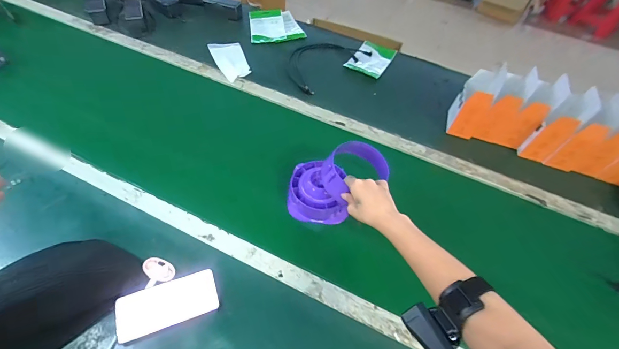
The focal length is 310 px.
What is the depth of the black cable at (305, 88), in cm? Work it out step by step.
Edge pixels: (305, 93), (367, 51)
Physical size across the line of sight ≈ 24.4 cm
Size in the image = √((367 - 305)² + (93 - 51)²) = 75 px
Depth = focal length · physical size / size in the image = 310 · 24.4 / 75 = 100.9 cm
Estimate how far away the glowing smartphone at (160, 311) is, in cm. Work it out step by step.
Edge pixels: (115, 323), (216, 286)
Physical size across the line of sight ≈ 18.1 cm
Size in the image = √((216 - 115)² + (323 - 286)²) = 108 px
Depth = focal length · physical size / size in the image = 310 · 18.1 / 108 = 52.0 cm
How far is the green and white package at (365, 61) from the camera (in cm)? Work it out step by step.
Edge pixels: (343, 65), (397, 52)
Physical size across the line of sight ≈ 18.5 cm
Size in the image = √((397 - 343)² + (65 - 52)²) = 56 px
Depth = focal length · physical size / size in the image = 310 · 18.5 / 56 = 102.4 cm
